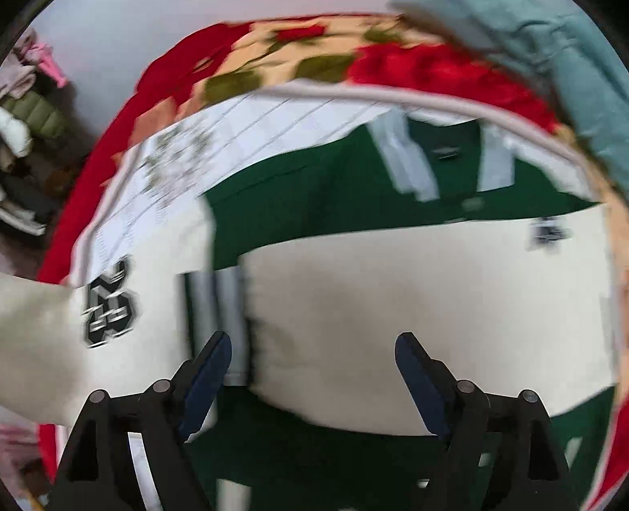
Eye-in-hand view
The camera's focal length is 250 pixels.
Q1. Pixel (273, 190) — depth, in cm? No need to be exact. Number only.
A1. 19

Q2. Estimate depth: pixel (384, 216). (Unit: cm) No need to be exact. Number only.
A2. 18

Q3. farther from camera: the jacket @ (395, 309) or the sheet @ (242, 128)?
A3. sheet

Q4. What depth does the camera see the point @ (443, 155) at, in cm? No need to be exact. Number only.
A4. 19

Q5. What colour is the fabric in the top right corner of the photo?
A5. The fabric in the top right corner is light blue.

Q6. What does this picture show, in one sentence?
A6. It shows a robot gripper's two fingers over a green and cream garment laid out on layered bedding.

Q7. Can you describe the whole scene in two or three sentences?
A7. A garment with dark green and cream sections is spread out on a white quilted cover, with a red floral fabric beneath it. Two black gripper fingers reach in from the bottom edge. A light blue fabric lies in the top right corner, and a blurry pile of items is visible on the left.

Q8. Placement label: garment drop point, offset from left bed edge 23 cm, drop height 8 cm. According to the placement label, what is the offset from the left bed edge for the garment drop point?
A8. The offset from the left bed edge is 23 cm.

